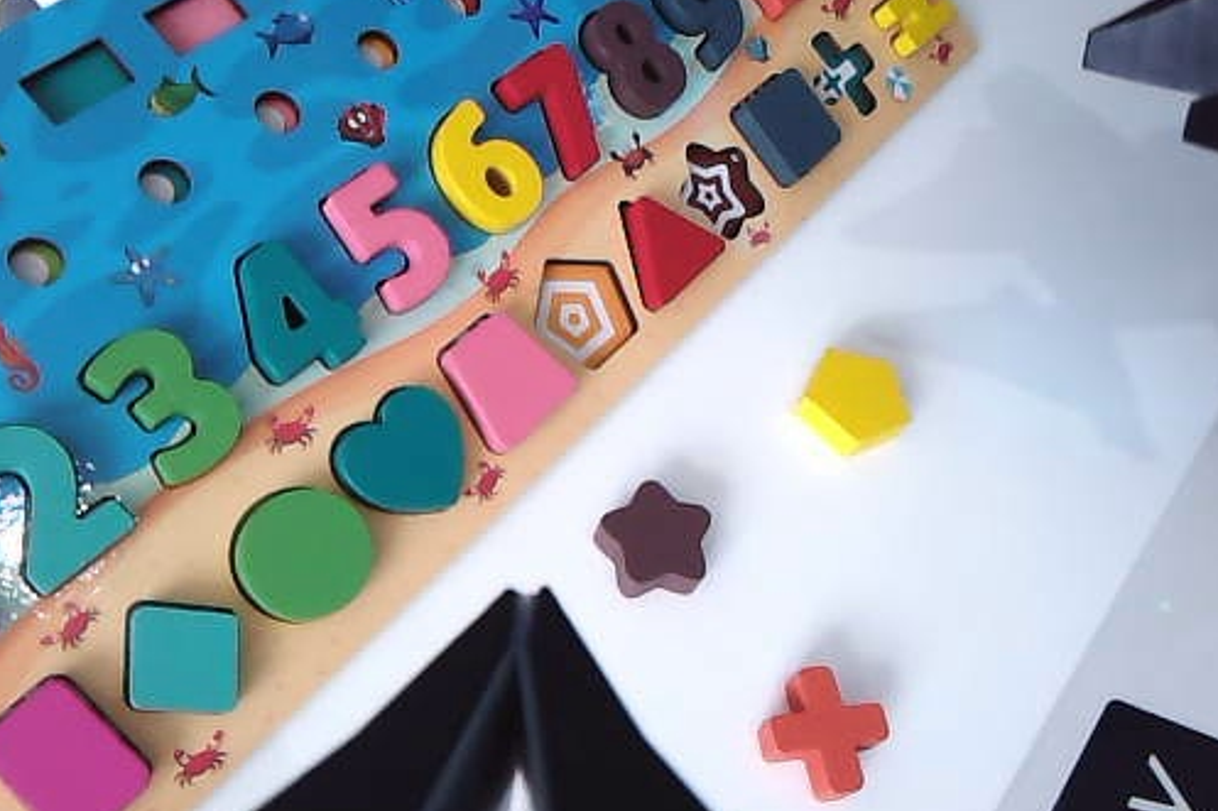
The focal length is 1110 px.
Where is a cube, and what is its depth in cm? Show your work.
Location: (787, 123)
Opposite edges: (758, 86), (815, 163)
Size in pixels = sqrt((815 - 758)^2 + (163 - 86)^2) = 96 px
True size: about 3.4 cm
Depth = focal length * true size / size in pixels = 1110 * 3.4 / 96 = 39.3 cm
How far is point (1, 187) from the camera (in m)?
0.29
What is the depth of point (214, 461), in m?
0.30
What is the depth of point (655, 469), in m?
0.35
